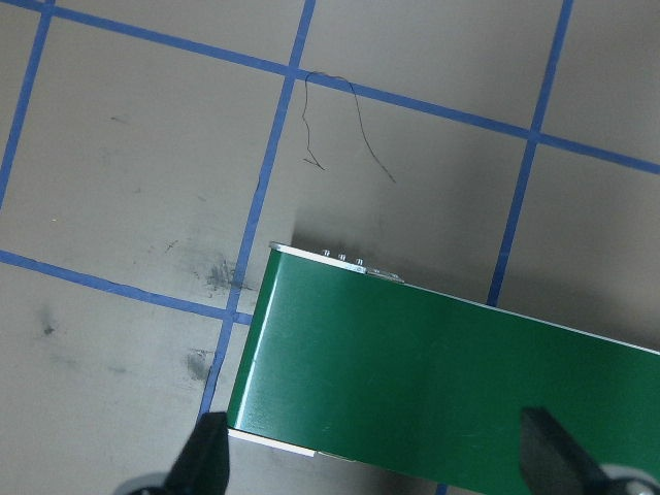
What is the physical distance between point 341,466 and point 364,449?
3.29 inches

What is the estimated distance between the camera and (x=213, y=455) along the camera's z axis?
5.02 inches

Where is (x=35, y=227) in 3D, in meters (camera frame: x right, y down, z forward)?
(-0.288, -0.017, 0.456)

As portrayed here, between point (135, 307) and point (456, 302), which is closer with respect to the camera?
point (456, 302)

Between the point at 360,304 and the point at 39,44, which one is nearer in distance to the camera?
the point at 360,304

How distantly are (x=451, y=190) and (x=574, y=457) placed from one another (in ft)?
1.204

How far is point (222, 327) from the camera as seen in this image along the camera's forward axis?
0.460 metres

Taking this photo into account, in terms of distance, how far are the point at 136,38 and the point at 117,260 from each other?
21.4cm

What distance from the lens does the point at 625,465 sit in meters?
0.397

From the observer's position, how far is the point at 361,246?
1.514ft

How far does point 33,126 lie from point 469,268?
1.450 feet

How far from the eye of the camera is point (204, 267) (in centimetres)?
45.9

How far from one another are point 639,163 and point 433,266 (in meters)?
0.227

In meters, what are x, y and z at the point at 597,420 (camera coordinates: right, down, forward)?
(0.218, 0.147, 0.396)

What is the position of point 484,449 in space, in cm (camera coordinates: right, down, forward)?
(12.3, 16.9, 39.4)

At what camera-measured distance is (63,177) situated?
0.456m

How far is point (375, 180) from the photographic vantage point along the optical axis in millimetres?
461

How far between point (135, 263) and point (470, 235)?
0.324 m

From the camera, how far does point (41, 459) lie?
1.500 ft

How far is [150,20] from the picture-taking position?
17.98 inches

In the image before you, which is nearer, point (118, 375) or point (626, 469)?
point (626, 469)
